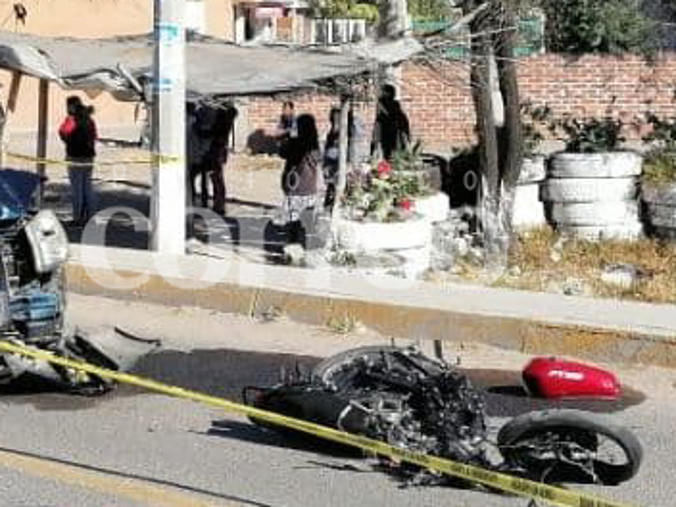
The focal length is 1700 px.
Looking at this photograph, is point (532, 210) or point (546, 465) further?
point (532, 210)

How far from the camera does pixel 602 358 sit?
10725 millimetres

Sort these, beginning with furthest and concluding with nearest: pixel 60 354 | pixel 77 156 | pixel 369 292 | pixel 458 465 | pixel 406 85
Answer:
pixel 406 85
pixel 77 156
pixel 369 292
pixel 60 354
pixel 458 465

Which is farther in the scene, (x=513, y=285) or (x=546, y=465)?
(x=513, y=285)

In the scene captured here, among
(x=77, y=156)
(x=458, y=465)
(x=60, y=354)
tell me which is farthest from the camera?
(x=77, y=156)

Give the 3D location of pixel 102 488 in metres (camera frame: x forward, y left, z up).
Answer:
(7.51, 1.04, -1.04)

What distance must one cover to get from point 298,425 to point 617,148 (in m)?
11.1

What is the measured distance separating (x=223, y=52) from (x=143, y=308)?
15.7 ft

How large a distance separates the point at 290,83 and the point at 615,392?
6630 millimetres

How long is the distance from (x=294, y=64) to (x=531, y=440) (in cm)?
905

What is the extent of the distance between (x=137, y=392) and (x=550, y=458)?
3056 mm

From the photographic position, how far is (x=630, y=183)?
17438 mm

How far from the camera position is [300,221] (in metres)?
17.1

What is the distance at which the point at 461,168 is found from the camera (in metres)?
18.1

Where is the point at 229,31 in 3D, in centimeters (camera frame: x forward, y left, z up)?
(4700, 302, 616)

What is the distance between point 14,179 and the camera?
33.4ft

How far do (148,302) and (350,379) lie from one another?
522 centimetres

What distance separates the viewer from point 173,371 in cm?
1052

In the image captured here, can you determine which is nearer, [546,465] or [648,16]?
[546,465]

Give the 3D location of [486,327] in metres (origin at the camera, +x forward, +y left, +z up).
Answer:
(11.28, -0.98, -0.49)

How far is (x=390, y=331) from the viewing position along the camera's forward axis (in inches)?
460

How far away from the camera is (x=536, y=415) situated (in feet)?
25.1

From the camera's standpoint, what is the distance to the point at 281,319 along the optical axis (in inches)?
487
